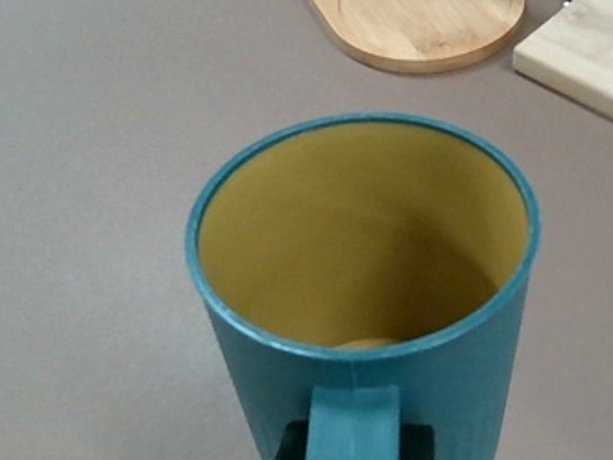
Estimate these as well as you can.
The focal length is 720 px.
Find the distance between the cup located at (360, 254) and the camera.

21.4cm

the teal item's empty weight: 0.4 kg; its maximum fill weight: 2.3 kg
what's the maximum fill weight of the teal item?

2.3 kg

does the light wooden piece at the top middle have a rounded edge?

yes, it's rounded

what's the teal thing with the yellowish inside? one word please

cup

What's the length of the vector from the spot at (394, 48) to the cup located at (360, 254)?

27.6cm

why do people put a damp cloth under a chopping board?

it stops the board from sliding around while you cut.

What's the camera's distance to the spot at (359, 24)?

47.8cm

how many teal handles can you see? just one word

one

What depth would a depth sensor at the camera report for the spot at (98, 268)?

39.6cm

